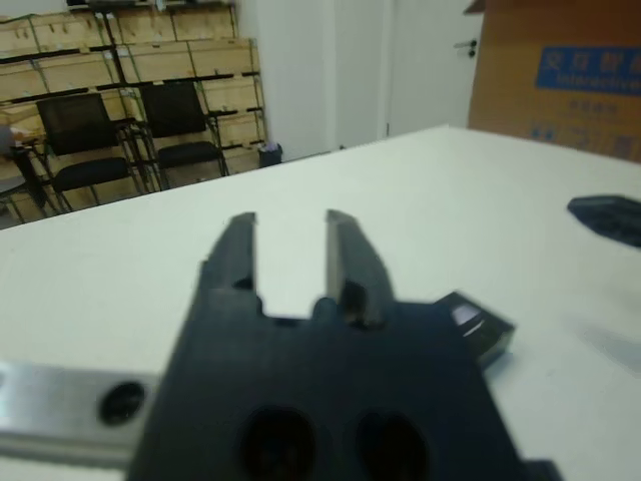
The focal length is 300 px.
Input: What's the camera depth reading for the surface at <573, 221>? In centimeters, please. Answer in JSON.
Output: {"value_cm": 41.8}
Input: Tell me the distance between the camera and the spot near <479, 326>. In centimeters, please. Answer in JSON.
Output: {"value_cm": 24.4}
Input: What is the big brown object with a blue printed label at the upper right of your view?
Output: It is a cardboard box.
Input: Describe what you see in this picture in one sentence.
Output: Your dark gripper is held over a white table with a small dark object and a metal bar near it, with black chairs, wooden crates, a white door and a cardboard box in the background.
Input: Answer this for the image: the surface at <285, 153> closer to the camera than the surface at <393, 48>? Answer in JSON.
Output: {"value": false}
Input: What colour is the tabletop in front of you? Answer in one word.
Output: White
